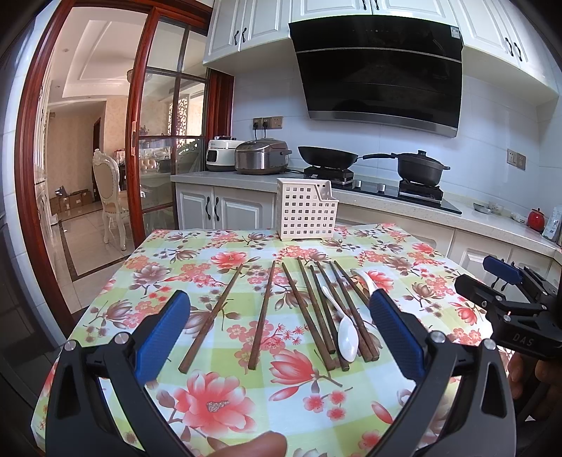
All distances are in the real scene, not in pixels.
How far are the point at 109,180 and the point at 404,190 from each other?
2473mm

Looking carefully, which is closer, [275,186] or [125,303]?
[125,303]

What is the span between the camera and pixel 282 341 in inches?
9.46

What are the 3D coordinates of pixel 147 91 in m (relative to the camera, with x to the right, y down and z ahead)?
(-0.878, -0.928, 1.005)

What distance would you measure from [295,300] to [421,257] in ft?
1.230

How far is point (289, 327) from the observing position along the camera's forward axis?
0.264 m

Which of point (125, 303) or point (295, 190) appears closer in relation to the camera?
point (125, 303)

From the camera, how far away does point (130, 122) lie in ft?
3.162

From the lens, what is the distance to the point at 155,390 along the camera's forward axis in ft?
0.487

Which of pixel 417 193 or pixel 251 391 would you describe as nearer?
pixel 251 391

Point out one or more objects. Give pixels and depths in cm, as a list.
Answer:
- floral tablecloth (218,390): 16.6 cm

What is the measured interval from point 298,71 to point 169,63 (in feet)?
3.072

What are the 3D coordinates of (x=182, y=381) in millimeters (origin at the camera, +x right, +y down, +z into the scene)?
(-102, 156, 169)

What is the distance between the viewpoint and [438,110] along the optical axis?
0.763 metres

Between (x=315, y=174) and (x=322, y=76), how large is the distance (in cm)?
58.1

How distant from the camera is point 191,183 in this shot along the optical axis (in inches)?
45.26

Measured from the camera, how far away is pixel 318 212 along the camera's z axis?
20.65 inches

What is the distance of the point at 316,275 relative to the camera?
385 mm
